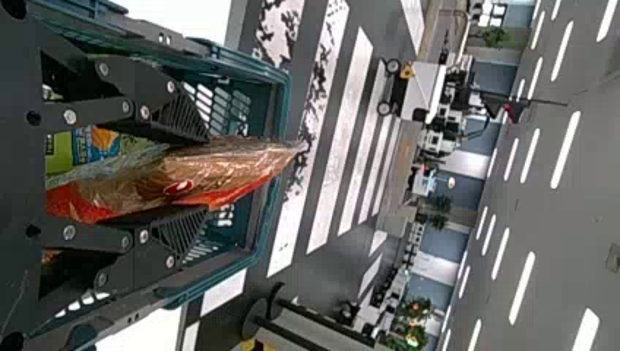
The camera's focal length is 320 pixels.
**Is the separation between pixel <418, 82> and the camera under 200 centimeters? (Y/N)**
N

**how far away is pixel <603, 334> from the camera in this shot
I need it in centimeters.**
286.5 centimeters

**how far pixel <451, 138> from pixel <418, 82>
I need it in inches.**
224.1 inches

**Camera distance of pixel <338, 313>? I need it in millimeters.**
5397 millimeters

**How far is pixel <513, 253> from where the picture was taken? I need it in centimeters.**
635.2 centimeters

